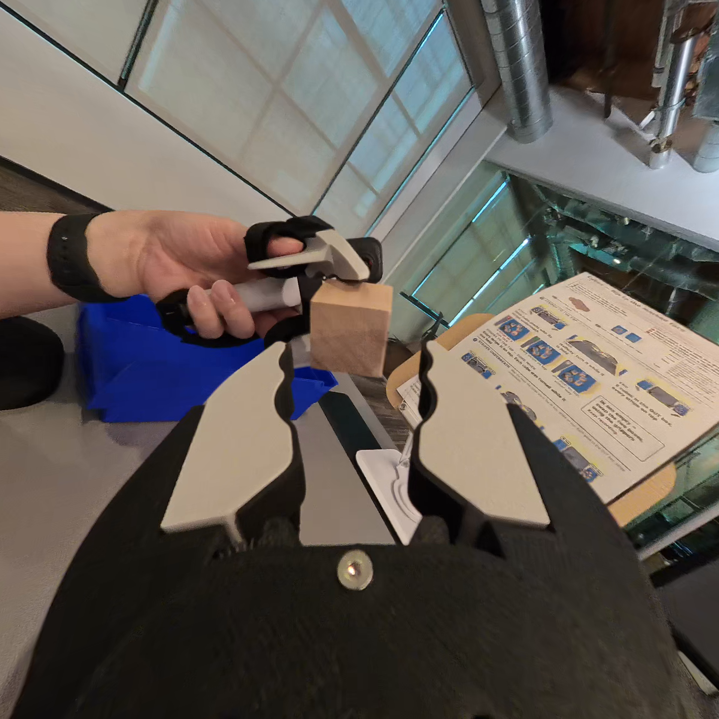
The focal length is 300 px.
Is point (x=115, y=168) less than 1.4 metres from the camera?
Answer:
No
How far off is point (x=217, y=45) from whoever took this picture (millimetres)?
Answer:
1977 millimetres
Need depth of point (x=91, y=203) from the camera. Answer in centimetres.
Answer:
215.0 centimetres
